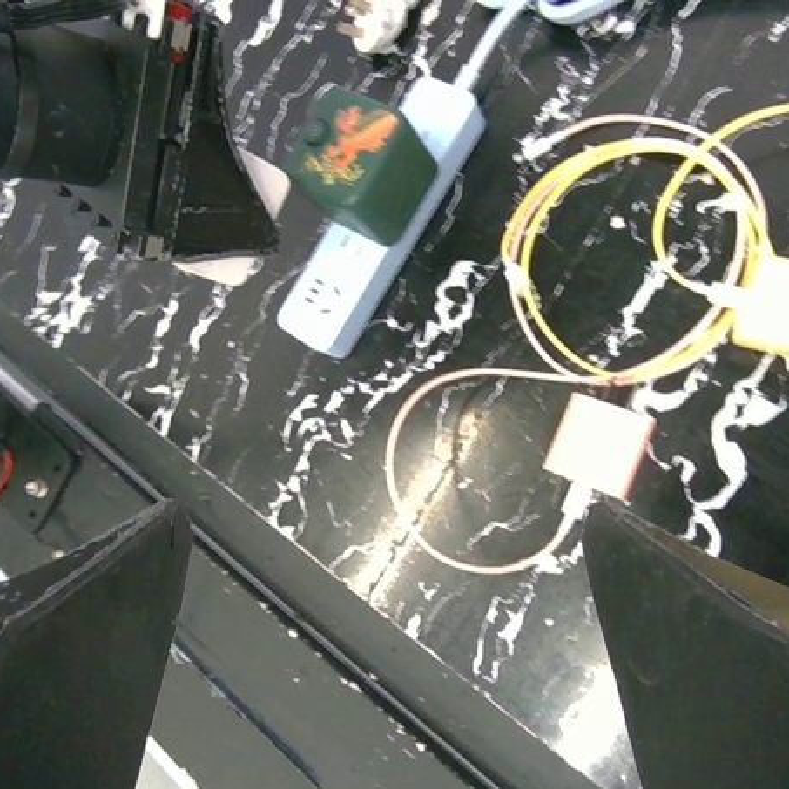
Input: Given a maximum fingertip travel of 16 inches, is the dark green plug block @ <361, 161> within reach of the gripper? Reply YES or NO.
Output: YES
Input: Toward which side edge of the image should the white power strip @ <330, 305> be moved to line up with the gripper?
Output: right
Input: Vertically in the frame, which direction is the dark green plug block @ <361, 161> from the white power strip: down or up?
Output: up
